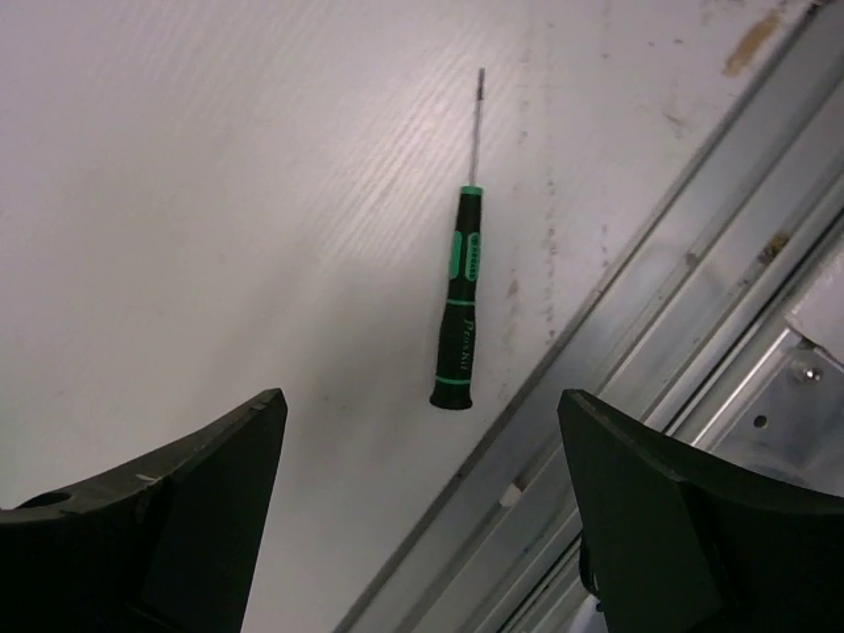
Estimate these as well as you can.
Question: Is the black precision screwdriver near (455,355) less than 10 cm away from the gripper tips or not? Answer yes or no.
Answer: Yes

